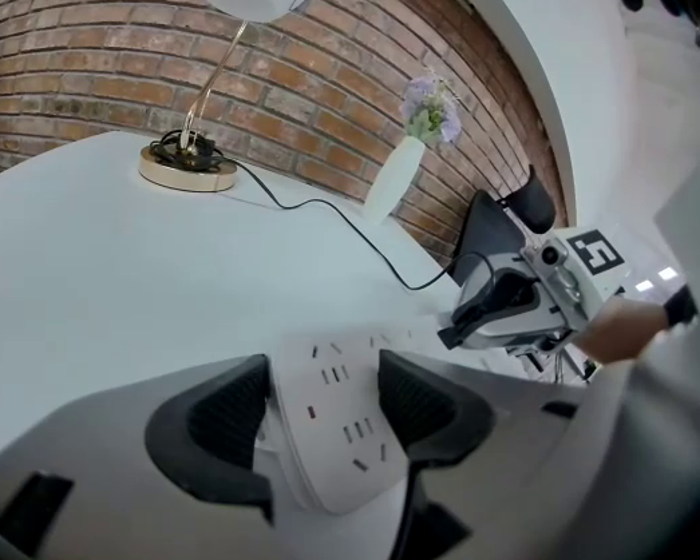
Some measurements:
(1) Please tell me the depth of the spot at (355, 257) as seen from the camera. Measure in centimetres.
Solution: The depth is 28.4cm.
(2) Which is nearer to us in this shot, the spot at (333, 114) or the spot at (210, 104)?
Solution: Going with the spot at (210, 104).
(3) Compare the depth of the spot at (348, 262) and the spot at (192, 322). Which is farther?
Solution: The spot at (348, 262) lies farther out.
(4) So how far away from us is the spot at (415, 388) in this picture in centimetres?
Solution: Somewhere near 7.0cm.
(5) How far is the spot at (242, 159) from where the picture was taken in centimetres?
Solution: Depth: 37.9cm.
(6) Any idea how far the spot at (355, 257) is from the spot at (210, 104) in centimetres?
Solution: Somewhere around 44.8cm.
